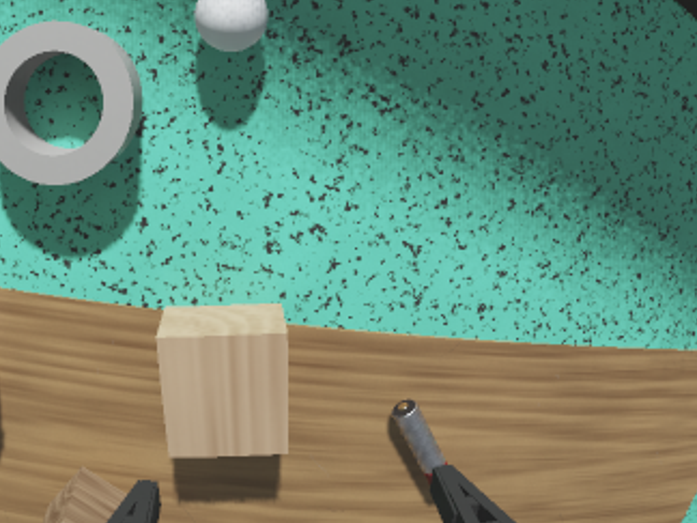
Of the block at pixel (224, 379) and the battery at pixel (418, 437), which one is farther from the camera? The battery.
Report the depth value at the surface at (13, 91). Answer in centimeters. 16.2 cm.
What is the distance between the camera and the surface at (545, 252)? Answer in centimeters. 22.5 cm.
